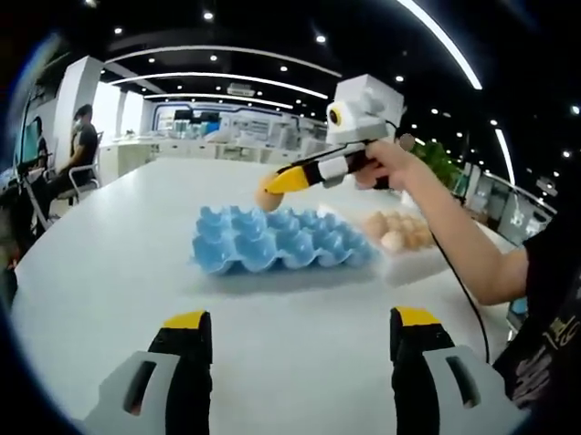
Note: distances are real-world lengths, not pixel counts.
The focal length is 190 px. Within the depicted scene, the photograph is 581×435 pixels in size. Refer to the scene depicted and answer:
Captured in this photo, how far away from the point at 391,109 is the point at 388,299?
13.247ft

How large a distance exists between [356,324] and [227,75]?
5.623 metres

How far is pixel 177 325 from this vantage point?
7.7 cm

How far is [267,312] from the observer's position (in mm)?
167

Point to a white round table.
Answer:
(116,244)

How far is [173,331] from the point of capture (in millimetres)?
71

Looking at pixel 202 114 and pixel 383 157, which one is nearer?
pixel 383 157

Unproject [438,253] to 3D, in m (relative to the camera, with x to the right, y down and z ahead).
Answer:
(0.272, 0.066, 0.276)

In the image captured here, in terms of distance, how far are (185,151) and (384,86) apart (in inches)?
142.87

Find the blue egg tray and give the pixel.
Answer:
(278, 246)

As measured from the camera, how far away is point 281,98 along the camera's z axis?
483.6 cm

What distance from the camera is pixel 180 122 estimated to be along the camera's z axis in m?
4.508

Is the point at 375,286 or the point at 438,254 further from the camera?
the point at 438,254

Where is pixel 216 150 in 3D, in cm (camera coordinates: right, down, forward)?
(-102.4, -93.9, 245.0)

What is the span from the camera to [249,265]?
0.636 feet

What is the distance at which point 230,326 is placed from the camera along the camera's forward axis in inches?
5.67

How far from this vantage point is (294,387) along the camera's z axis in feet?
0.329

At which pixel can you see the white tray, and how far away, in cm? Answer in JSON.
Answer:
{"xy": [421, 254], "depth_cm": 25.9}

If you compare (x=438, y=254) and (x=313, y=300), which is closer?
(x=313, y=300)

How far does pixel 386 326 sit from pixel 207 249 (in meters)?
0.212
